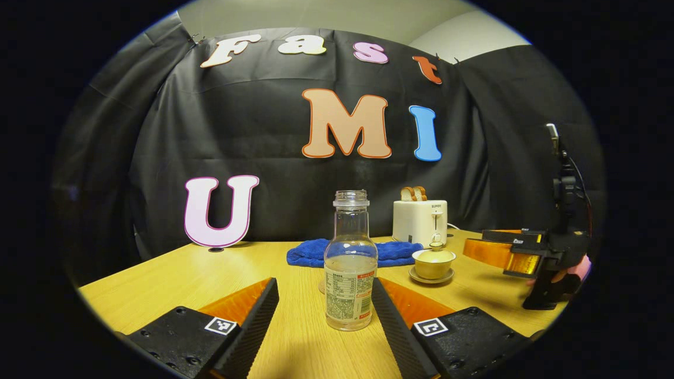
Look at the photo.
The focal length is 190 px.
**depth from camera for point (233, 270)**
about 0.355 meters

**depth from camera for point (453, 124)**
about 0.788 meters

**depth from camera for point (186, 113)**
about 0.606 meters

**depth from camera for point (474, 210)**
about 0.781 meters

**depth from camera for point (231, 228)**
about 0.571 meters

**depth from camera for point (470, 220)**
about 0.778 meters

